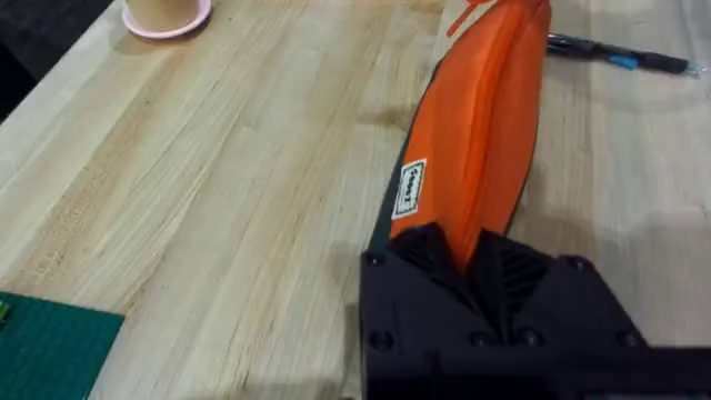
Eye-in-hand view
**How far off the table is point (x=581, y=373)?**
about 16.6 cm

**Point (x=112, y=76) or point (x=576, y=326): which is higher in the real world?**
point (x=576, y=326)

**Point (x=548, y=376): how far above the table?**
about 16.5 cm

